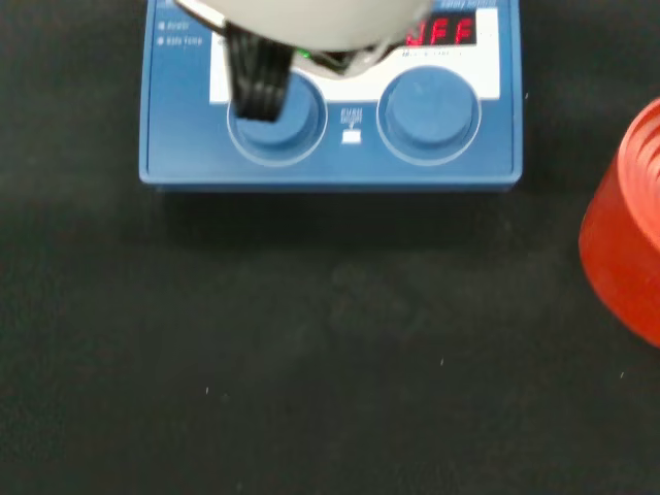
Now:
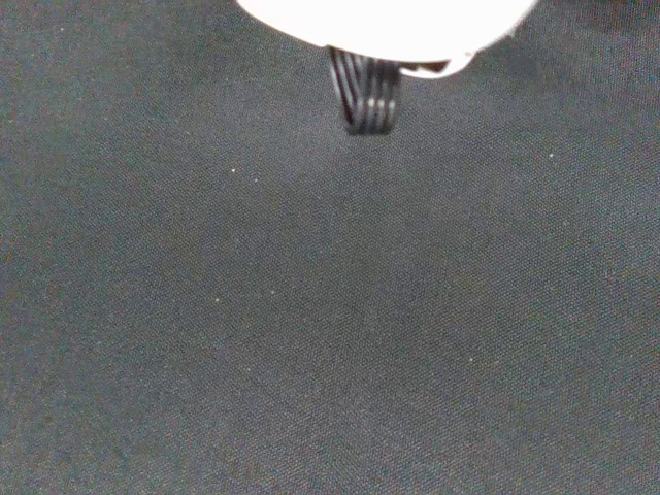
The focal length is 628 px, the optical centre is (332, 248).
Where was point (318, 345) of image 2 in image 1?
out of view
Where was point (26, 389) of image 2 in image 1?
out of view
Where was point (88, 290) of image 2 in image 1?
out of view
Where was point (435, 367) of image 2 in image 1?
out of view
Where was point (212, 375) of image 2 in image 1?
out of view
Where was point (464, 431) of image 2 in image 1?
out of view
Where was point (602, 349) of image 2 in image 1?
out of view
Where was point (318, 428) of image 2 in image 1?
out of view
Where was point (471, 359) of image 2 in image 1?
out of view
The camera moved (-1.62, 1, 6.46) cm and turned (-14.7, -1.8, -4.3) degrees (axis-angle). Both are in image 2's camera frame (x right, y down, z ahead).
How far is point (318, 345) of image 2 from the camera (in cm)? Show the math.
Match in image 1: out of view, so can't triangulate
Depth by eye ≈ 17.2 cm
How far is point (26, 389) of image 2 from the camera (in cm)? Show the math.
Match in image 1: out of view, so can't triangulate
Depth by eye ≈ 17.3 cm
